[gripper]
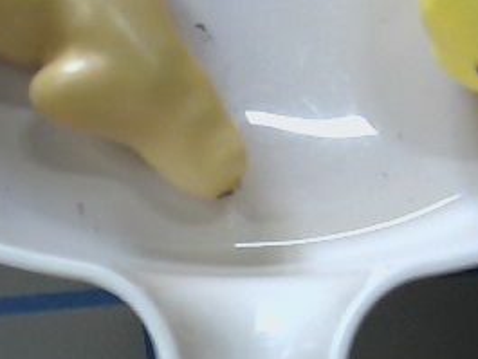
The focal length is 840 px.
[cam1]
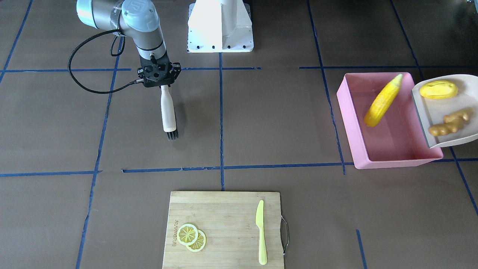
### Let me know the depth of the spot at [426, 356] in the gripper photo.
16.7 in

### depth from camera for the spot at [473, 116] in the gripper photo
8.0 in

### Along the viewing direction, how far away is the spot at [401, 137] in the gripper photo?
8.0 in

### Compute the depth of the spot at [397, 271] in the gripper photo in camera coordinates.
5.8 in

